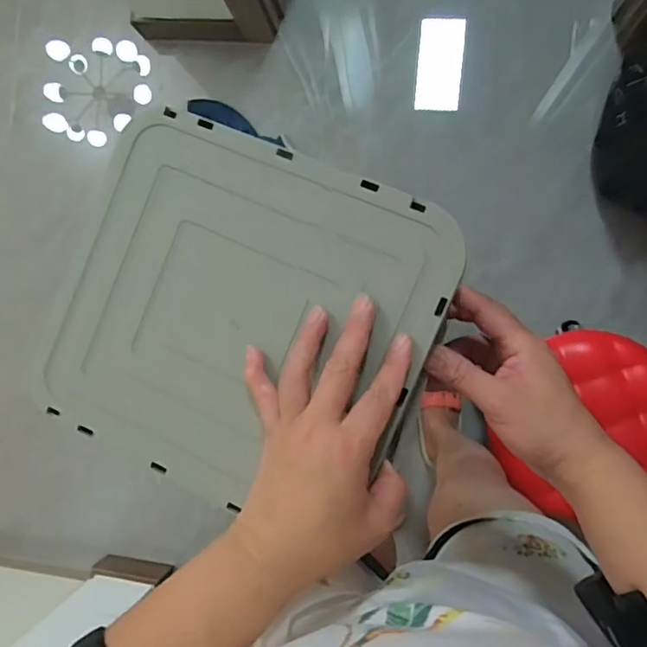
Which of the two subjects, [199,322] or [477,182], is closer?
[199,322]

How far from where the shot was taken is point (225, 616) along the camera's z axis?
0.287m

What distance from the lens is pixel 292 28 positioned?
4.196 ft

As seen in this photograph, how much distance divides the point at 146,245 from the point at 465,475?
535 millimetres

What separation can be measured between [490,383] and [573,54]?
1060mm

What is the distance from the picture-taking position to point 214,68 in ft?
4.125

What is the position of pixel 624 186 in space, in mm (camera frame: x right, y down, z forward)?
(611, -279, 1138)

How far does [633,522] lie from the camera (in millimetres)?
318

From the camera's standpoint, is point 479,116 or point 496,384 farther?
point 479,116

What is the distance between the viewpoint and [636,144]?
1.105 m

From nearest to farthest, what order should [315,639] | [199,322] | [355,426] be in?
1. [315,639]
2. [355,426]
3. [199,322]

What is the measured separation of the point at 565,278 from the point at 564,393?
0.936 metres

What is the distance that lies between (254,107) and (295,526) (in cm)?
114.3

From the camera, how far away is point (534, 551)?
0.493m

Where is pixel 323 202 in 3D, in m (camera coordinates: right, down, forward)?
(0.000, -0.078, 0.362)

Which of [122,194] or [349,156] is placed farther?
[349,156]

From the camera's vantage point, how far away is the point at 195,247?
1.268 feet

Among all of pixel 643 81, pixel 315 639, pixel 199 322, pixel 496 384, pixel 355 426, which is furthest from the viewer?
pixel 643 81

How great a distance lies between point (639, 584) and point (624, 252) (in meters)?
1.019

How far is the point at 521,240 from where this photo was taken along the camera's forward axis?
1218 mm

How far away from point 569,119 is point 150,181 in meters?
1.032

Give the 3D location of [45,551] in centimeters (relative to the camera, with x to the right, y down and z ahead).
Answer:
(-63.2, 51.8, 127.2)

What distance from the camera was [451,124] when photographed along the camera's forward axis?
1.250 metres
